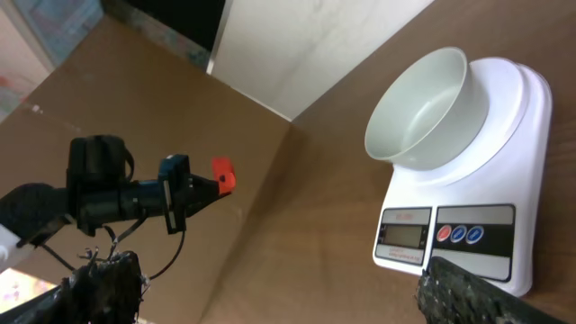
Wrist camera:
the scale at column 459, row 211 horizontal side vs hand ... right
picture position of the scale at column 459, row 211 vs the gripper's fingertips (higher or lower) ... higher
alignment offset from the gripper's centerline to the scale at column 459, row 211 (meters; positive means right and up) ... (0.147, -0.069)
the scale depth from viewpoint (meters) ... 0.247
